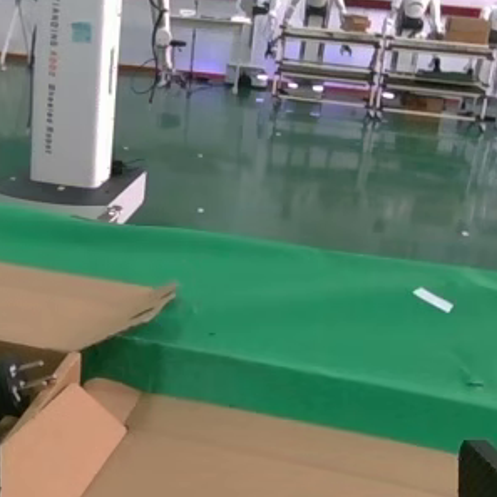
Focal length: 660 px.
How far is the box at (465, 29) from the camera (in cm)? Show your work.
Real size: about 34.2 cm
Opposite edges: (447, 27), (488, 33)
Size in pixels = sqrt((488 - 447)^2 + (33 - 27)^2) = 41 px
Distance = focal length * real size / size in pixels = 660 * 34.2 / 41 = 550.5 cm
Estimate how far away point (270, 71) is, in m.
6.254
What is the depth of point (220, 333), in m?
0.562
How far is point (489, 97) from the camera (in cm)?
561.8
